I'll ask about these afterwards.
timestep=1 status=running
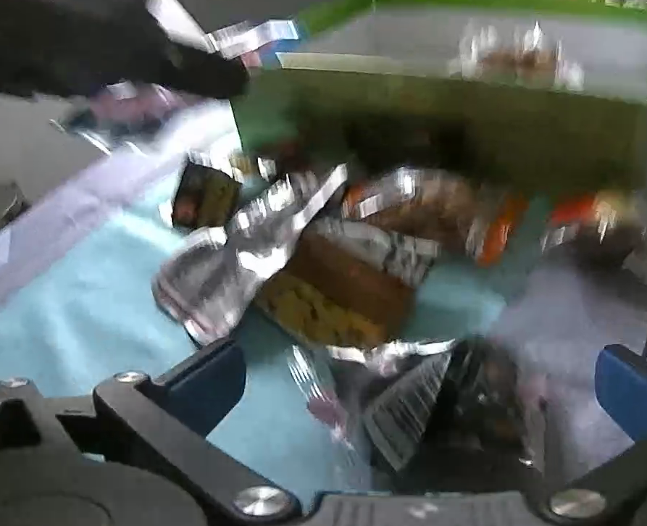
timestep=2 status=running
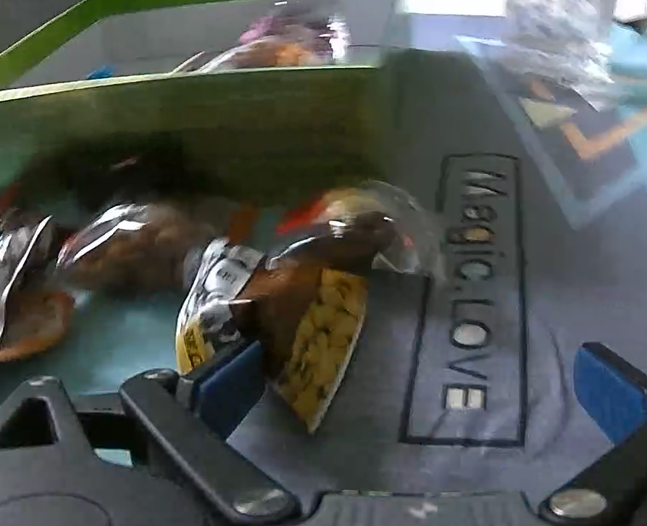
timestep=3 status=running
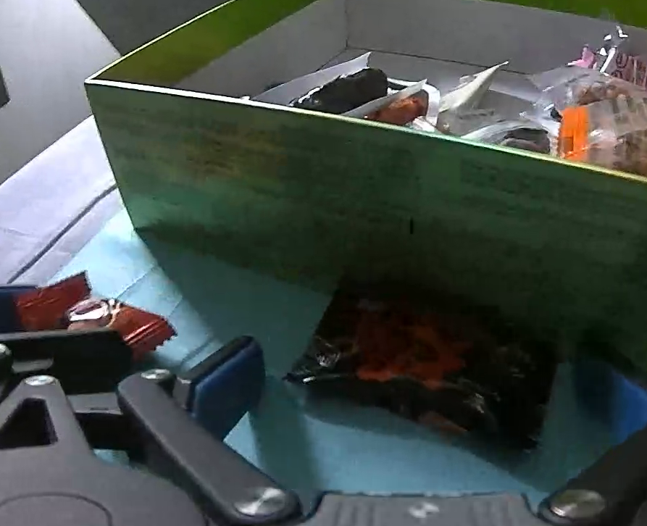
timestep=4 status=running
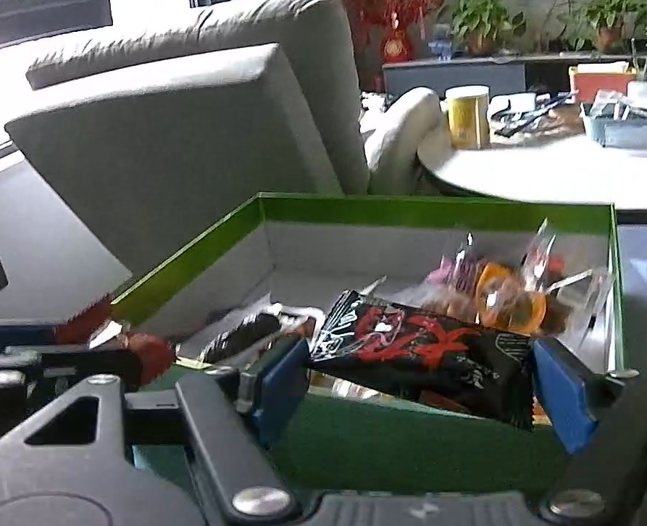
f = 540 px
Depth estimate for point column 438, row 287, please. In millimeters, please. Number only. 323
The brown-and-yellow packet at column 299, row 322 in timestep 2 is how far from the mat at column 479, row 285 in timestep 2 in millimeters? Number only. 73
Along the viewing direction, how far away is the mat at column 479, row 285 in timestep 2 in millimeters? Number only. 197
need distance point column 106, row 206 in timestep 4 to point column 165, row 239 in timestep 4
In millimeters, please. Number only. 125
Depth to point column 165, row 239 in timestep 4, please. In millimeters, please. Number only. 960
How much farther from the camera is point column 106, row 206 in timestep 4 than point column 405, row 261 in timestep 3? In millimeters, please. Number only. 765
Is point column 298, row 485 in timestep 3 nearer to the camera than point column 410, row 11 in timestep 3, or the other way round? point column 298, row 485 in timestep 3
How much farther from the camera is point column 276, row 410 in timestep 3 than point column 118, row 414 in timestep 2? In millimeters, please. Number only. 63
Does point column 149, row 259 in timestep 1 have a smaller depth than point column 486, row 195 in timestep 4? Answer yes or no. yes
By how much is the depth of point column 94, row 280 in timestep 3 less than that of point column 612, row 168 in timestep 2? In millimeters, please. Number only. 39
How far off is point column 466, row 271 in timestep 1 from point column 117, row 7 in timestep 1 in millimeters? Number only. 179
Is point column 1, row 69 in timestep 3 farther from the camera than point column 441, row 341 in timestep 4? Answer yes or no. yes
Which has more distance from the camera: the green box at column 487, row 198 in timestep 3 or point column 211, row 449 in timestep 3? green box at column 487, row 198 in timestep 3
